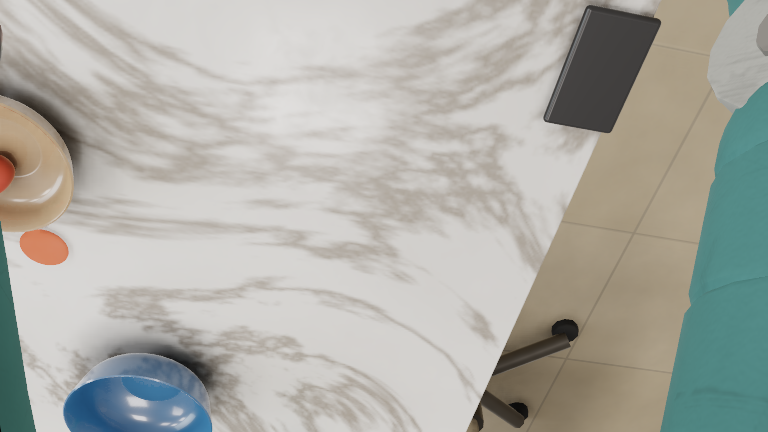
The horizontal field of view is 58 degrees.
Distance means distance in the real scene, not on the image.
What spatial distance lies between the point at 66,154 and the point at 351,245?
0.837 feet

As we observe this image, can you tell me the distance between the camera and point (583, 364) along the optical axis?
1935mm

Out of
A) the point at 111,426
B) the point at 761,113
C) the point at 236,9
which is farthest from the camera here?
the point at 111,426

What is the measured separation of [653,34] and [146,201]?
1.453 ft

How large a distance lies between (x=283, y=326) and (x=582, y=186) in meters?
1.03

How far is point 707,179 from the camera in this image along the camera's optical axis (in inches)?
61.51

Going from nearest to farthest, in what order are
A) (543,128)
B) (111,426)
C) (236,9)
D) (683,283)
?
1. (236,9)
2. (543,128)
3. (111,426)
4. (683,283)

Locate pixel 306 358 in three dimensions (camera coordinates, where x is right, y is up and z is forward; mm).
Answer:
(-83, -153, 751)

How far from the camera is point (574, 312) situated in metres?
1.81

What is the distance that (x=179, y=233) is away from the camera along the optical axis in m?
0.65

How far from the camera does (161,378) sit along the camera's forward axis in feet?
2.24

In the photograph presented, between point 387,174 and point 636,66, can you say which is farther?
point 387,174

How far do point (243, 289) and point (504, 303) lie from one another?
0.855ft

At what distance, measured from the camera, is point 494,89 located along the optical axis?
22.03 inches

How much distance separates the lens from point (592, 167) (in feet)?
5.05

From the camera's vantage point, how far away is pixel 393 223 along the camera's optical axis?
0.64 metres

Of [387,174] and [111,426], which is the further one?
[111,426]

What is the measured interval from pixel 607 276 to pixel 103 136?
4.641 ft

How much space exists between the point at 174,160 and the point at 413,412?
0.41 m

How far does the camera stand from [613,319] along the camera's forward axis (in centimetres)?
182.9

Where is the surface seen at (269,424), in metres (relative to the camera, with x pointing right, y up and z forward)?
(-0.134, -0.245, 0.820)

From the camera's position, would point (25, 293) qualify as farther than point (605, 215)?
No

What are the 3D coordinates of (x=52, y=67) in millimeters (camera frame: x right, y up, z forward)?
(-258, 116, 545)
